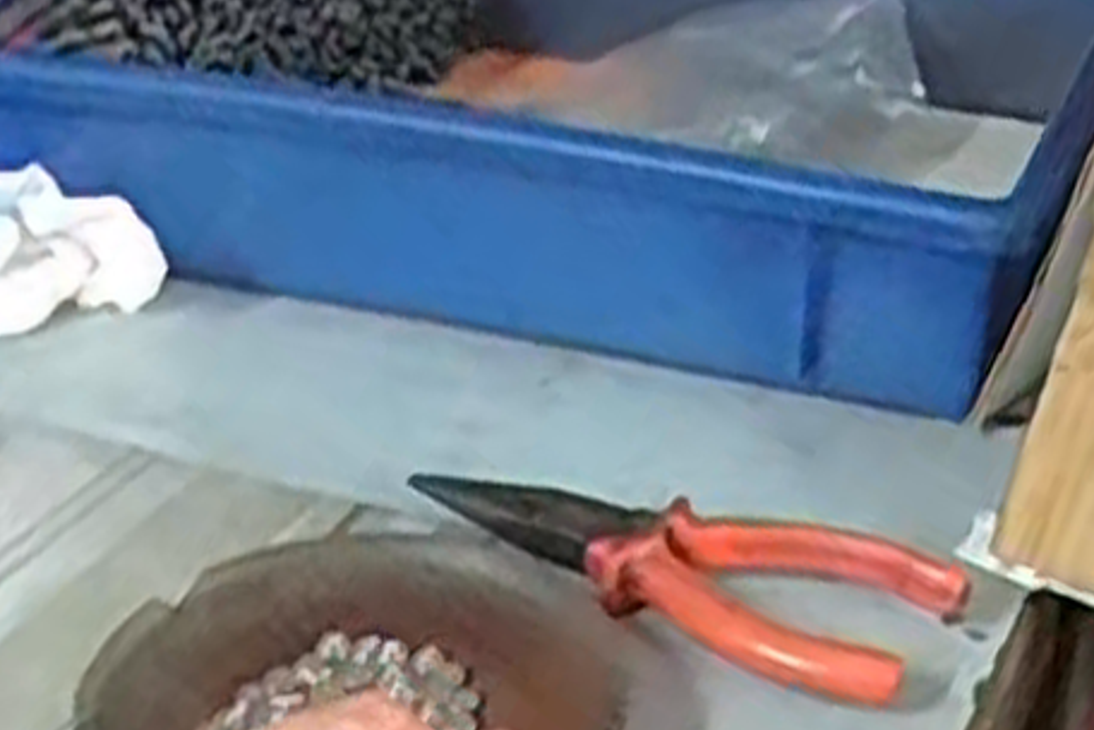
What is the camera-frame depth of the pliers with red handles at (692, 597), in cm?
45.5
